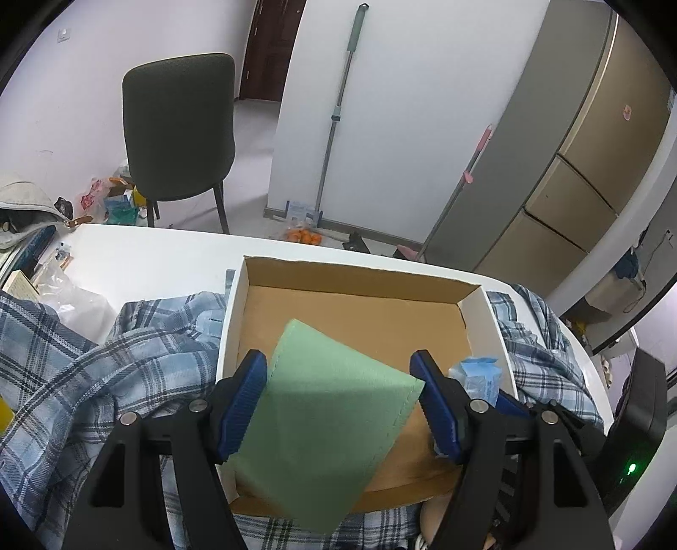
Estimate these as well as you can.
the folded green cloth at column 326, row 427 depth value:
100 mm
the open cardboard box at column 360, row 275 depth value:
225 mm
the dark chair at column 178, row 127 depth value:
567 mm
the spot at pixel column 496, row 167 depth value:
877 mm
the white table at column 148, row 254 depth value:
228 mm
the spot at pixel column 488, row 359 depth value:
171 mm
